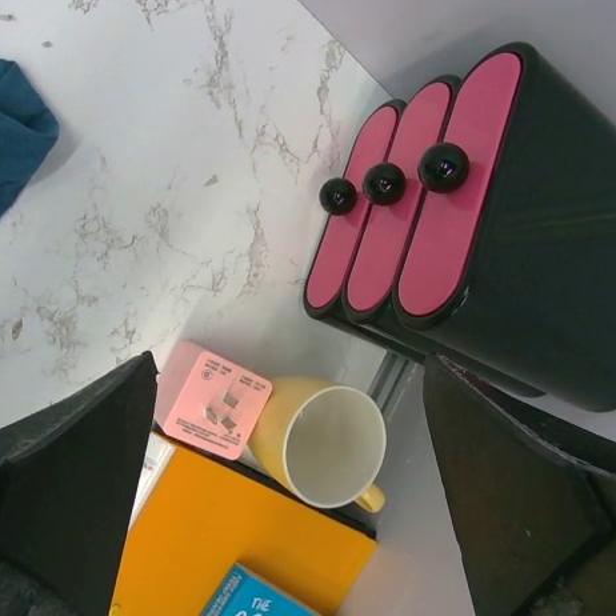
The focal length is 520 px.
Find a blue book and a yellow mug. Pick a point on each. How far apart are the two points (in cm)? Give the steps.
Blue book: at (242, 595), depth ≈ 38.8 cm
Yellow mug: at (319, 435), depth ≈ 39.0 cm
Gap in the image plane ≈ 13.4 cm
Depth gap = 39.0 − 38.8 = 0.2 cm
Distance = √(gap in the image plane² + depth gap²) = √(13.4² + 0.2²) = 13.4 cm
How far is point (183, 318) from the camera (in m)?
0.398
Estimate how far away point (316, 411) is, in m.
0.392
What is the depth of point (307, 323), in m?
0.450
